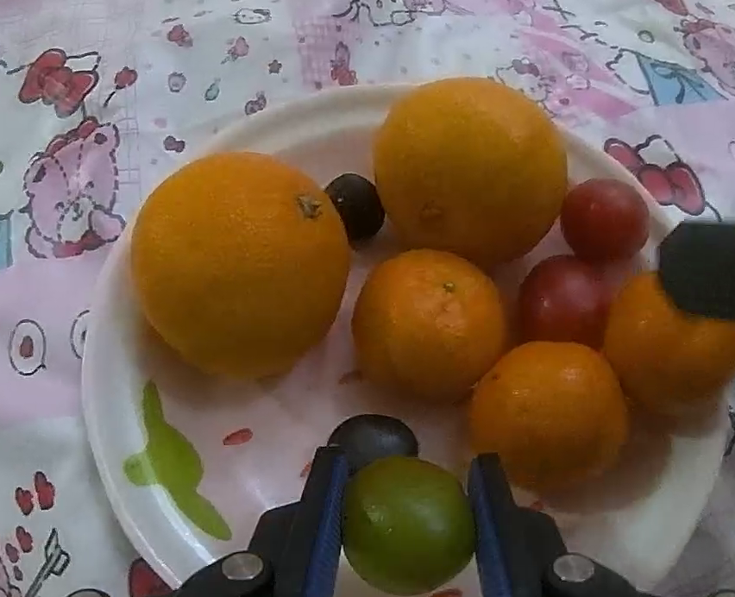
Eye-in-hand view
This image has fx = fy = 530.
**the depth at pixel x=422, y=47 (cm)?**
22.2 centimeters

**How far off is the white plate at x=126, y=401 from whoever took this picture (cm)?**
14.0 centimeters

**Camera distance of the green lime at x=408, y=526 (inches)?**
3.9 inches

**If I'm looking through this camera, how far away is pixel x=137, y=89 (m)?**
0.196 meters

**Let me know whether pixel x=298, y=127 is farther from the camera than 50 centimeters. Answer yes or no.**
no

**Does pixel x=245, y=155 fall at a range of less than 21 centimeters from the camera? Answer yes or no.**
yes

